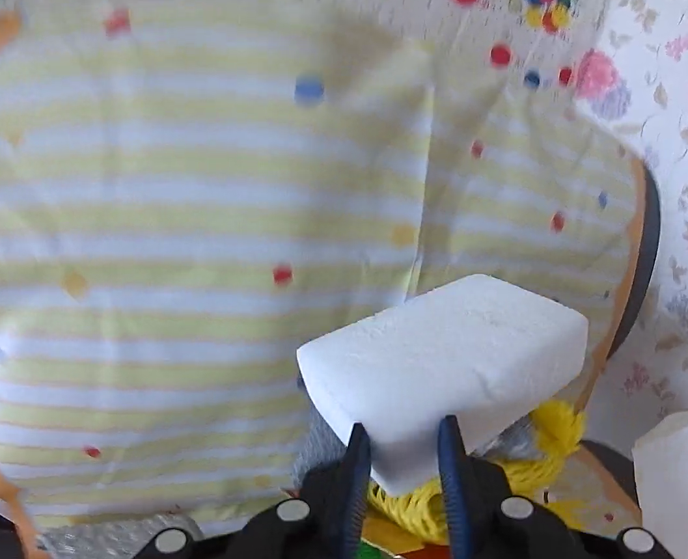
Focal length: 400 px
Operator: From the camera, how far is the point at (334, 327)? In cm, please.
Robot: about 22.9 cm
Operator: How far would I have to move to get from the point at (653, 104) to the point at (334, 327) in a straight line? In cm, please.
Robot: about 70.7 cm
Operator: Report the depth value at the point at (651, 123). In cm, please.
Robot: about 52.1 cm
